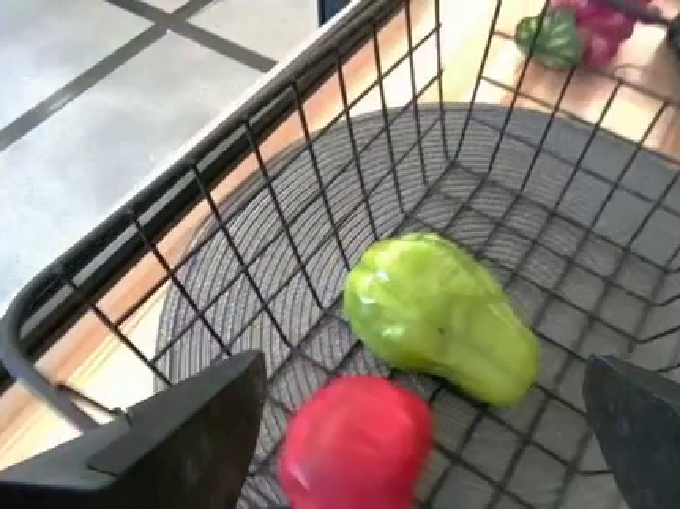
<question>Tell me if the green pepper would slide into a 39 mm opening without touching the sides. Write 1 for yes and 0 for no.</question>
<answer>0</answer>
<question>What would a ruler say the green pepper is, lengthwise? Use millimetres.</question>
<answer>about 97 mm</answer>
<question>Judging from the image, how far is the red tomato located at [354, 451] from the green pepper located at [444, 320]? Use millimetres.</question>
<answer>about 72 mm</answer>
